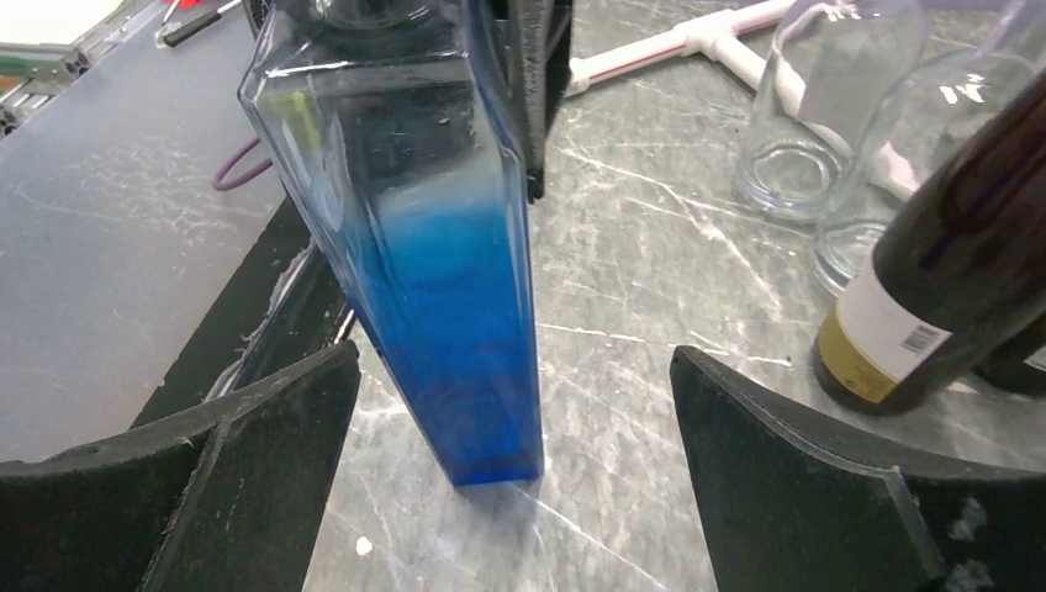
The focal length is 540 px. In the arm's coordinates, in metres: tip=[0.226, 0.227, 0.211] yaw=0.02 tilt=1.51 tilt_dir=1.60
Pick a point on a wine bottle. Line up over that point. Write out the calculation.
Wine bottle: at (1012, 369)
Where the gripper would land: (552, 531)
Offset right in the picture ≈ 0.283 m
Offset up in the picture ≈ 0.081 m
Picture right, in the arm's axes = (cos(yaw), sin(yaw)) = (cos(0.02), sin(0.02)) = (1.000, 0.020)
Picture up, in the arm's axes = (-sin(yaw), cos(yaw)) = (-0.020, 1.000)
Move = offset right × picture right + offset up × picture up = 0.283 × (1.000, 0.020) + 0.081 × (-0.020, 1.000) = (0.281, 0.087) m
Goal = tip + move = (0.226, 0.227) + (0.281, 0.087) = (0.507, 0.314) m
Distance to move = √(0.281² + 0.087²) = 0.294 m
Already lined up (within 0.02 m)? 0.294 ≥ 0.02, so no
